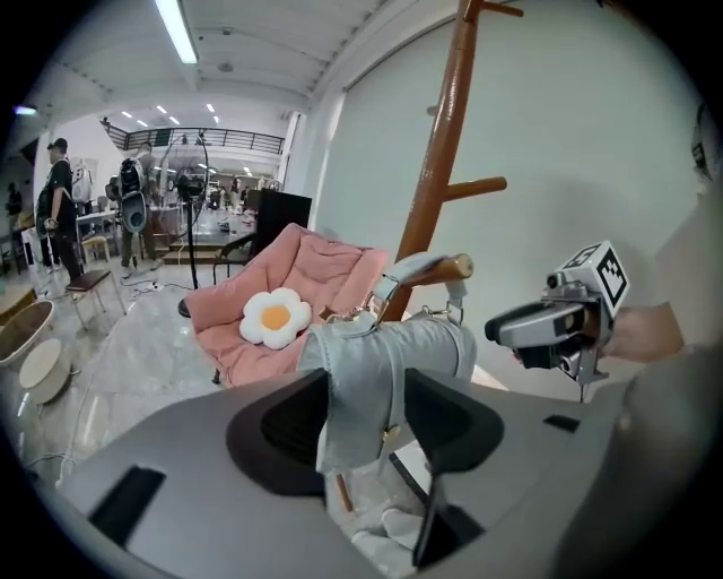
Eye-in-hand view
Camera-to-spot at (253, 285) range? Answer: 70.6 cm
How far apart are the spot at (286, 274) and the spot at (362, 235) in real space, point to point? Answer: 53.9 cm
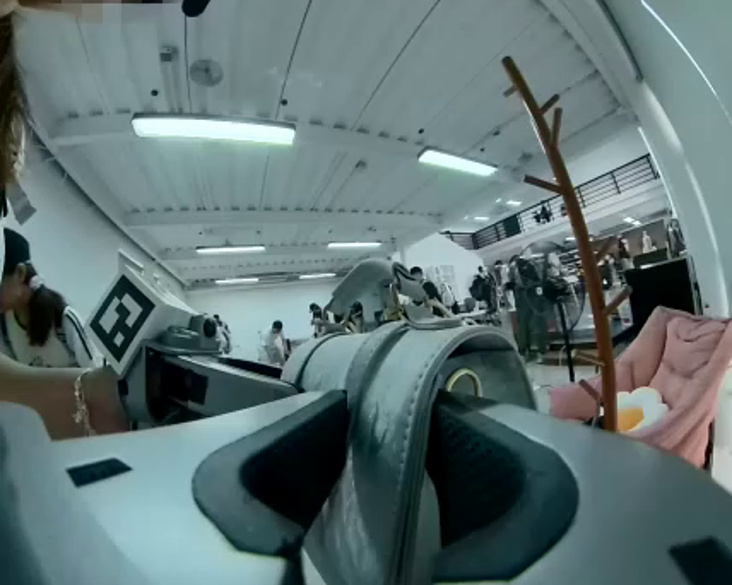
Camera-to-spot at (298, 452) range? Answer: 7.5 cm
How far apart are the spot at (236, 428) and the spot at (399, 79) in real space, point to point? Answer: 228.3 cm
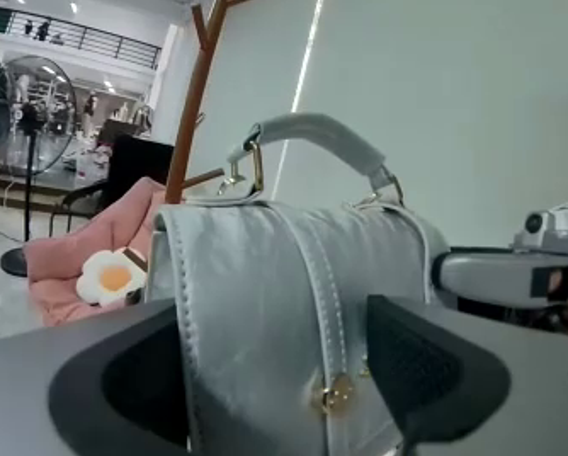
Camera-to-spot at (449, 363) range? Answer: 5.4 cm
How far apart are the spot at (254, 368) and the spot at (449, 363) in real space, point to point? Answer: 5.7 cm
